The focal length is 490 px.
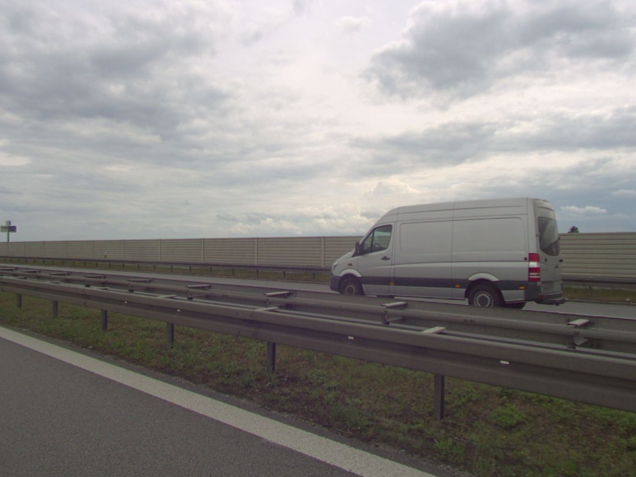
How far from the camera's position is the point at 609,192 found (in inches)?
381

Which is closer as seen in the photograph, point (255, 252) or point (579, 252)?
point (579, 252)

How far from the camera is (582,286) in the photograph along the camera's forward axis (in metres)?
9.68

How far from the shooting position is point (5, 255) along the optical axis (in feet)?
176

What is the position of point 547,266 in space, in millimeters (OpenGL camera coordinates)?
(4659, -560, -10091)

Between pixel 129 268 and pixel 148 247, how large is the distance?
2039mm

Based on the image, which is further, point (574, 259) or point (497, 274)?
point (497, 274)

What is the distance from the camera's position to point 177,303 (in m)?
12.0

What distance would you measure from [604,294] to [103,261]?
113ft

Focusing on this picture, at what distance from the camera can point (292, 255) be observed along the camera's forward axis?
26752mm

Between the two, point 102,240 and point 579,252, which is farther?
point 102,240

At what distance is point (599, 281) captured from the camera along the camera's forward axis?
9.50 metres

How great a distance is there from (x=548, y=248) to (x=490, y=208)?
4.90 ft

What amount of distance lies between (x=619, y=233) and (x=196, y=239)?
1049 inches

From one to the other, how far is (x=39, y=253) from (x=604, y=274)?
166 ft

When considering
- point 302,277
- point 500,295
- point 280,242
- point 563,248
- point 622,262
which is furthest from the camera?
point 280,242

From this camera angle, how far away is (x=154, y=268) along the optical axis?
109 feet

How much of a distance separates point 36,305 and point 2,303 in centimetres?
133

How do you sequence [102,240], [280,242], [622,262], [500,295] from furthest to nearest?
[102,240] > [280,242] > [500,295] > [622,262]

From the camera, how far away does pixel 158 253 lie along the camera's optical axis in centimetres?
3475

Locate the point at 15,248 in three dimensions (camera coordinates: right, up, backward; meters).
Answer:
(-33.09, -1.09, -51.59)

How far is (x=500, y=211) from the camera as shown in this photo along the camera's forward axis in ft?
35.7

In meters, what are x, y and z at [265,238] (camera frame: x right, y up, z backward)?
(-3.12, 0.01, -28.11)
